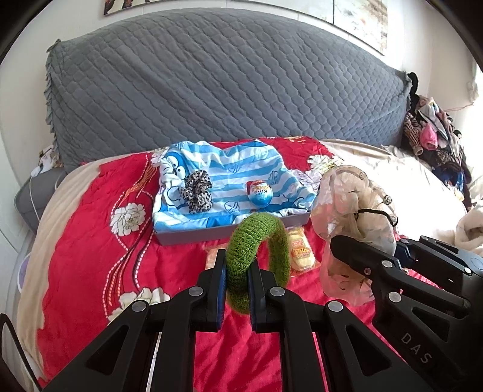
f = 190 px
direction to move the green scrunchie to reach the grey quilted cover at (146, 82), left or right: left
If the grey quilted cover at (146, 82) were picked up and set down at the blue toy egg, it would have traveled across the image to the right.
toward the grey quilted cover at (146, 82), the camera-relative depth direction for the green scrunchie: farther
